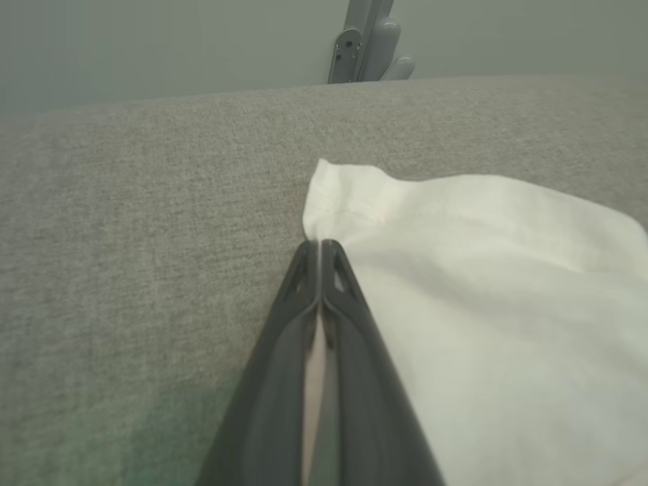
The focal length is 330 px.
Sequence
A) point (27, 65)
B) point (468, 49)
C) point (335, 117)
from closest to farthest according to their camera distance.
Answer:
point (335, 117), point (27, 65), point (468, 49)

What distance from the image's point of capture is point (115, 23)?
1.017 ft

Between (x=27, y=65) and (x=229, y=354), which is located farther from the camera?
(x=27, y=65)

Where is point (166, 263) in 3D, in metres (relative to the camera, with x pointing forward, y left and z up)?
(0.085, 0.041, -0.005)

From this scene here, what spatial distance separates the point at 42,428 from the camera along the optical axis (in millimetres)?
63

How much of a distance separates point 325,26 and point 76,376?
437 millimetres

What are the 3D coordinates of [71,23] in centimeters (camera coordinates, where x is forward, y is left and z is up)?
(29.8, 25.1, 21.9)

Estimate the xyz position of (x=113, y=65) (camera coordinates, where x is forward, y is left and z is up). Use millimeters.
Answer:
(334, 228, 193)

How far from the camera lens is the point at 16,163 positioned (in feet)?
0.311

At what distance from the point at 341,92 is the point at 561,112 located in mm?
108

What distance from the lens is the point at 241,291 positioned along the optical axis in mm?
84

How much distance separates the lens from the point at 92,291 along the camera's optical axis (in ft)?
0.257

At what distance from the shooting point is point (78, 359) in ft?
0.231

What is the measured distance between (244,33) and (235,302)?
0.392 metres

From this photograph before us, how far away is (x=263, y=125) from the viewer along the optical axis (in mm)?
120

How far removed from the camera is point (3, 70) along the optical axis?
0.301 m

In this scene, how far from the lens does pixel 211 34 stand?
355mm

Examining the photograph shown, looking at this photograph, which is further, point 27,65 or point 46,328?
point 27,65

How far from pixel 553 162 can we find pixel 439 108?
5.1 cm

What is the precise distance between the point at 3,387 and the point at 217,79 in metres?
0.395

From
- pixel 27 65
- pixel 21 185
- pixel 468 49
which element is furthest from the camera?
pixel 468 49

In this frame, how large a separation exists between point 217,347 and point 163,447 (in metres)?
0.022

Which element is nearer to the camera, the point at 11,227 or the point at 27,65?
the point at 11,227
